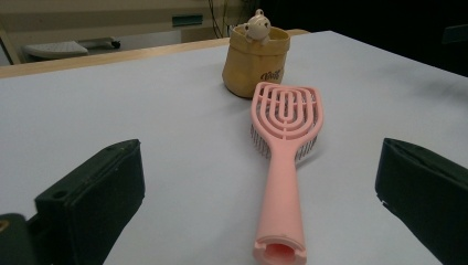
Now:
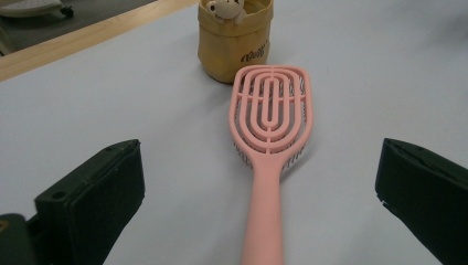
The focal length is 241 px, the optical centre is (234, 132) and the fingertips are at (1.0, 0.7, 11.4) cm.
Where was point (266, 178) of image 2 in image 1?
[283, 158]
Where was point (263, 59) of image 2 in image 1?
[278, 82]
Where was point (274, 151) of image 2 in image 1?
[289, 138]
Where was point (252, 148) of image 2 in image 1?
[271, 134]
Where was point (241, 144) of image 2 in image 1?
[261, 129]
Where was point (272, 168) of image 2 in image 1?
[288, 151]
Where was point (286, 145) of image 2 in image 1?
[300, 134]
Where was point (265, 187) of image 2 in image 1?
[282, 166]
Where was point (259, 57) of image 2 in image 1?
[275, 80]
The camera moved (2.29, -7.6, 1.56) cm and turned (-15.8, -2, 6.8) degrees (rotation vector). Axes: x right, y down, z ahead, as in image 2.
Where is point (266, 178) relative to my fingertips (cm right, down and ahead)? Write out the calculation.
Match in image 1: (283, 158)
Lens distortion: small
With the camera's turn undone = (283, 158) rotated by (15.8, 2, -6.8) degrees = (291, 84)
Parallax in y = 84 - 178 = -94 px
Pixels from centre = 84 - 132 = -48 px
Depth = (focal length * move down - pixels from centre * move ahead) / parallax = (241 * (-7.6) - (-48) * 1.56) / (-94) = (-1831.6 - (-74.88)) / (-94) = -1756.72 / (-94) = 18.7 cm
Right of the camera = (x - centre x) * depth / focal length = (266 - 234) * 18.7 / 241 = 2.5 cm
Down from the camera = (y - centre y) * depth / focal length = (178 - 132) * 18.7 / 241 = 3.6 cm
Offset = (right, down, depth) - fingertips = (2.5, 3.6, 18.7) - (1.0, 0.7, 11.4) = (1.5, 2.9, 7.3) cm
Between the fingers? no
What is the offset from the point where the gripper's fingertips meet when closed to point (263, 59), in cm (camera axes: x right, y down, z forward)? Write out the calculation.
Match in image 1: (278, 82)
Lens distortion: small
With the camera's turn undone = (278, 82) rotated by (15.8, 2, -6.8) degrees = (281, 0)
Parallax in y = 0 - 59 = -59 px
Pixels from centre = 0 - 132 = -132 px
Depth = (focal length * move down - pixels from centre * move ahead) / parallax = (241 * (-7.6) - (-132) * 1.56) / (-59) = (-1831.6 - (-205.92)) / (-59) = -1625.68 / (-59) = 27.6 cm
Right of the camera = (x - centre x) * depth / focal length = (263 - 234) * 27.6 / 241 = 3.3 cm
Down from the camera = (y - centre y) * depth / focal length = (59 - 132) * 27.6 / 241 = -8.4 cm
Offset = (right, down, depth) - fingertips = (3.3, -8.4, 27.6) - (1.0, 0.7, 11.4) = (2.3, -9.1, 16.2) cm
Between the fingers? no
